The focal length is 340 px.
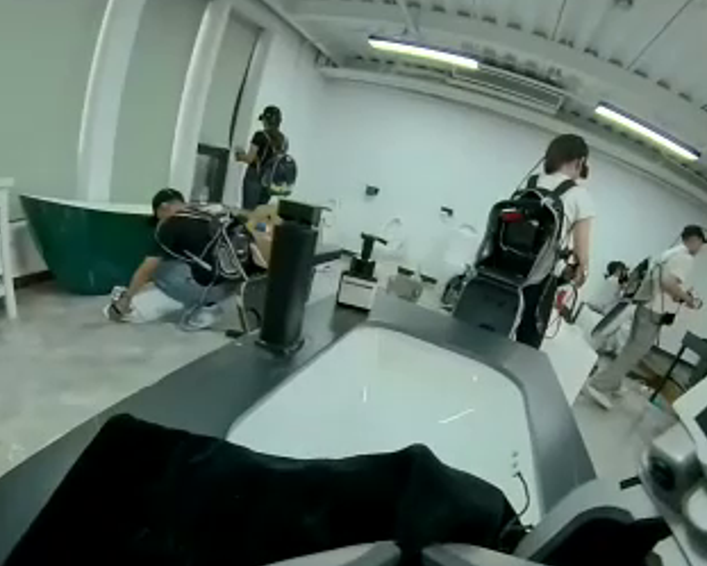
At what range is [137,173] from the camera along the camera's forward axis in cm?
284.8

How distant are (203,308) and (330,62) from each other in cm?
395.1

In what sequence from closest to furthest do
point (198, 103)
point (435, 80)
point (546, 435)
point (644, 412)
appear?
point (546, 435) → point (644, 412) → point (198, 103) → point (435, 80)

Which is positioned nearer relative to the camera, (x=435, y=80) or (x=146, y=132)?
(x=146, y=132)

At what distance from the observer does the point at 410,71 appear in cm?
424.7

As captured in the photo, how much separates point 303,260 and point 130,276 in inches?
98.38

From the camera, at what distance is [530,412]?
16.53 inches

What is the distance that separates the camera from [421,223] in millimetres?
4663

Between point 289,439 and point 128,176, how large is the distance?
3.255m

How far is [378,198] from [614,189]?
3.073 metres

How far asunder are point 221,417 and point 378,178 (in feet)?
15.602

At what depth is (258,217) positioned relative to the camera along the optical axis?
308.8 cm

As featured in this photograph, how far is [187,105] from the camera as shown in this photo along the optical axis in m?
3.105

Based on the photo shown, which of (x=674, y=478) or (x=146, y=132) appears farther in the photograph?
(x=146, y=132)

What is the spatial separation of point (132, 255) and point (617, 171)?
507.2cm

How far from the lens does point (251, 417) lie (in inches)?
12.21

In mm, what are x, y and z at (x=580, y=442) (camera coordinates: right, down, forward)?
(302, 200, 360)

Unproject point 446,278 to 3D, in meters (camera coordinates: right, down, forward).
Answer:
(1.195, -0.083, 4.391)

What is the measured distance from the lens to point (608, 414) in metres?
2.172

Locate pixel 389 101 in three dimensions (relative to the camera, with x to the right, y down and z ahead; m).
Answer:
(0.428, -2.450, 4.550)

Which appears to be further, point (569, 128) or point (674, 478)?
point (569, 128)

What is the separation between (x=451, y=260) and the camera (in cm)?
433.3

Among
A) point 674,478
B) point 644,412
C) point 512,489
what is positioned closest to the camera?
point 674,478
